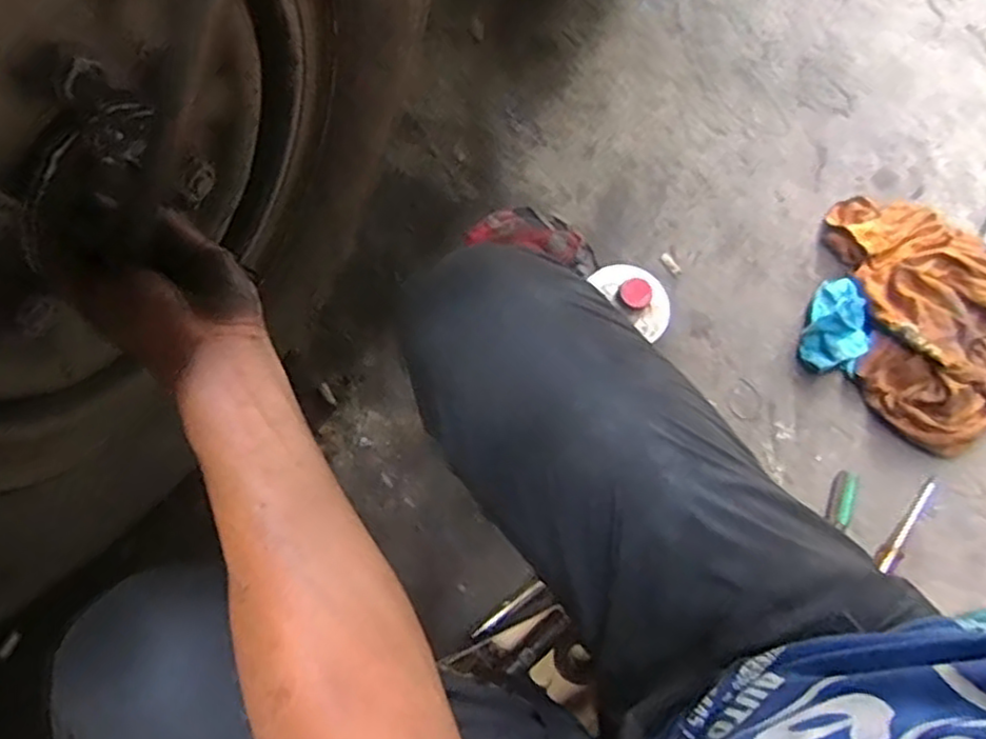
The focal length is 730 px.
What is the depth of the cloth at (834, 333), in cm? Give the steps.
Edges: (850, 276), (850, 378)
Actual size ~ 12.1 cm
Apparent size = 378 - 276 = 102 px
Depth = focal length * actual size / apparent size = 730 * 12.1 / 102 = 86.6 cm
